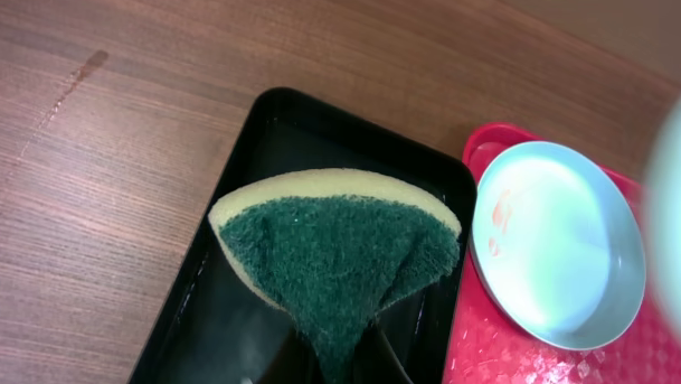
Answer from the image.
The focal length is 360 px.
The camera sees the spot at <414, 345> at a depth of 0.278 m.
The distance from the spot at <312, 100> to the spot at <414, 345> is 0.202 m.
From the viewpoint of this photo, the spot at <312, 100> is 0.273 m away.
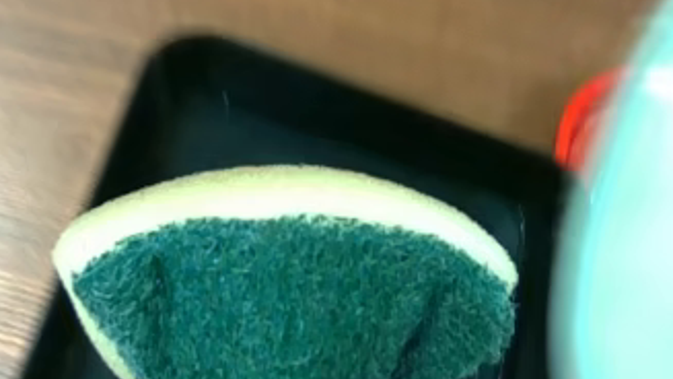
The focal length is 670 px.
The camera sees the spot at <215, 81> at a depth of 0.280 m.
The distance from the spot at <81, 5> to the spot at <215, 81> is 0.074 m.
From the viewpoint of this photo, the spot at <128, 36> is 0.294 m away.
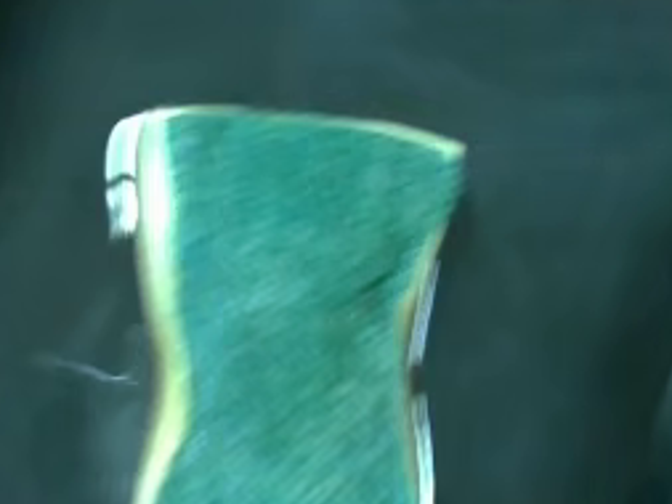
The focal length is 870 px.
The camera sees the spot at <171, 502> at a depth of 0.143 m.
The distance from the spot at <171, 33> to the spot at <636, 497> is 0.134 m.
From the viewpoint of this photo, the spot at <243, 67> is 0.168 m away.
